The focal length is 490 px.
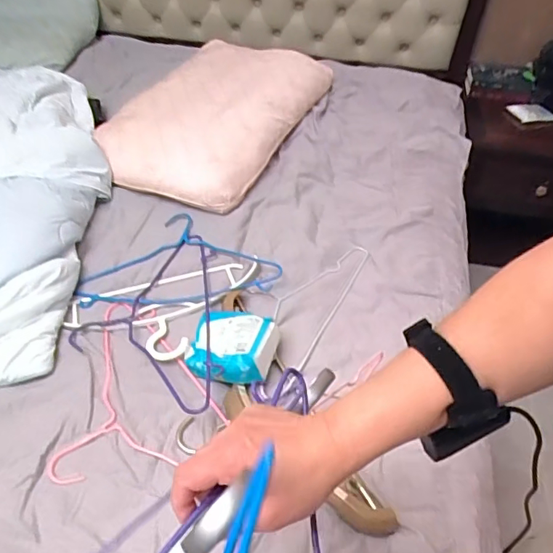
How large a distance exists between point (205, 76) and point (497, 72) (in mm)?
904

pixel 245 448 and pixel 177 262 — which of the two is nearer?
pixel 245 448

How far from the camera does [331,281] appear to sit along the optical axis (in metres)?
0.917

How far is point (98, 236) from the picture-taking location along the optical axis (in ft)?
3.170

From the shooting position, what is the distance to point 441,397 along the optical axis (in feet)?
1.110

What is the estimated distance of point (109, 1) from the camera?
1.681 meters

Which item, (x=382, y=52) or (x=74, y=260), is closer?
(x=74, y=260)

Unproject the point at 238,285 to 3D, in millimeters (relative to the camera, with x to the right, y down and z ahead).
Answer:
(-69, 16, 875)

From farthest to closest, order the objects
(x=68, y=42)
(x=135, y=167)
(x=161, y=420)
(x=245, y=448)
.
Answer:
1. (x=68, y=42)
2. (x=135, y=167)
3. (x=161, y=420)
4. (x=245, y=448)

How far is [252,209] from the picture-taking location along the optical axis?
1.028m

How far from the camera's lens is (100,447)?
2.230 feet

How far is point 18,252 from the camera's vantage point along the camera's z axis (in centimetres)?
83.5

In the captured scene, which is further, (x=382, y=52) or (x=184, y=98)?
(x=382, y=52)

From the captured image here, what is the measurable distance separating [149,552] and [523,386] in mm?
476

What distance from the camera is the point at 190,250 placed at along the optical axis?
95.3 centimetres

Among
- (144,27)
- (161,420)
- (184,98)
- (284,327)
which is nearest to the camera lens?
(161,420)

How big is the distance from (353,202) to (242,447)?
80.7cm

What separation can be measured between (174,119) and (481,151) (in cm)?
85.4

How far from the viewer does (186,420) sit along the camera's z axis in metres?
0.702

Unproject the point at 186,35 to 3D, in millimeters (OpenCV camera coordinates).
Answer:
(-314, -845, 1721)

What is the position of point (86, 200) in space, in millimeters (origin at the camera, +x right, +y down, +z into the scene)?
(-380, -152, 982)

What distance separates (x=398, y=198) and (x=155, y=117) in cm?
59.6

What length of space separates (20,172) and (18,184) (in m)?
0.058
